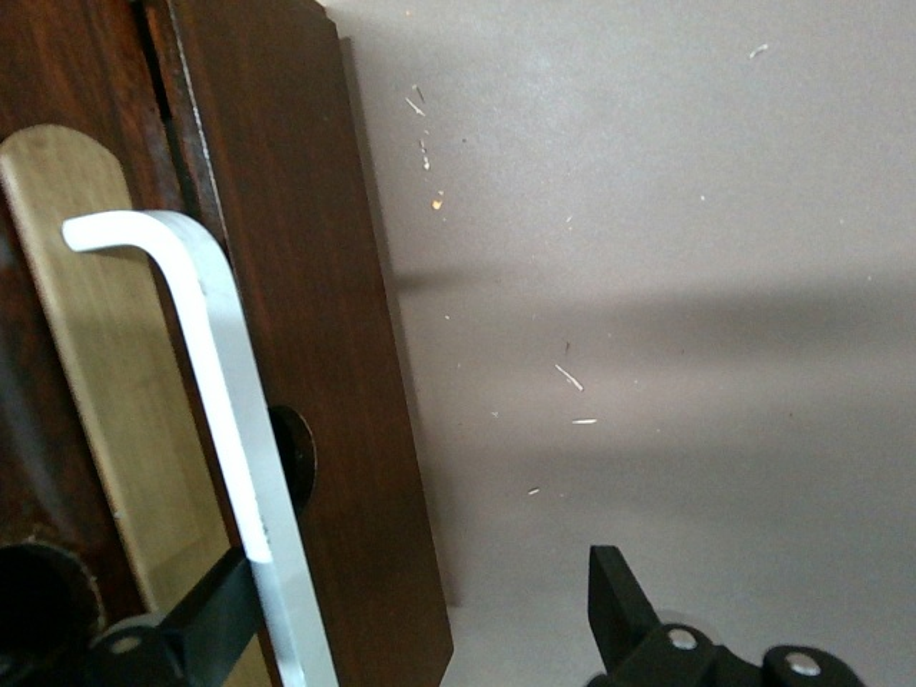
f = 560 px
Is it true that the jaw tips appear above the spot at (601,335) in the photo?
no
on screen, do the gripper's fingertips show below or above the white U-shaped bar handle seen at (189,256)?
below
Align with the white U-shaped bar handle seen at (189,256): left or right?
left
